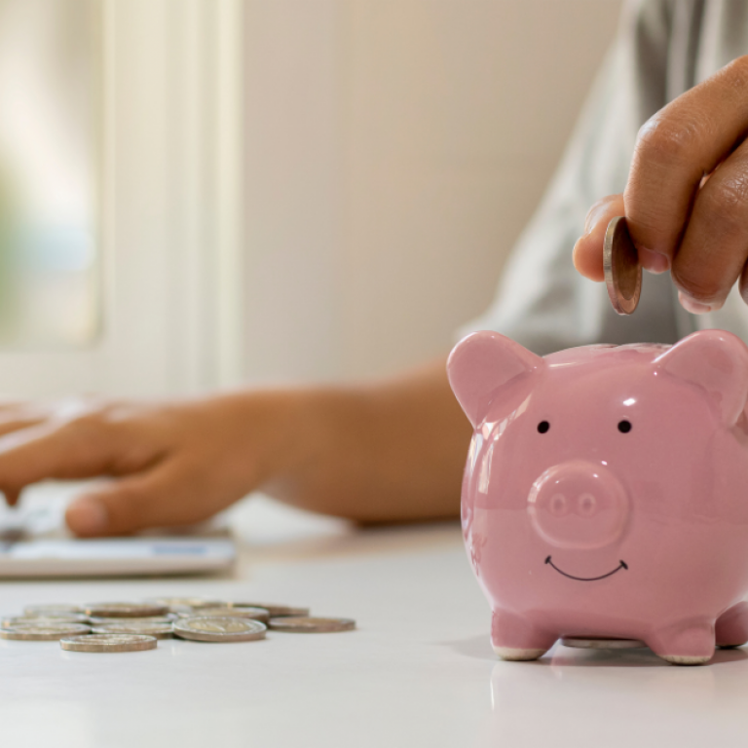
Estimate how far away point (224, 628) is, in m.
0.59
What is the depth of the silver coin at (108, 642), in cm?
57.3
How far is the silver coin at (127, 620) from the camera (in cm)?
61.8
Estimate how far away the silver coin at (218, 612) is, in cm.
62.0
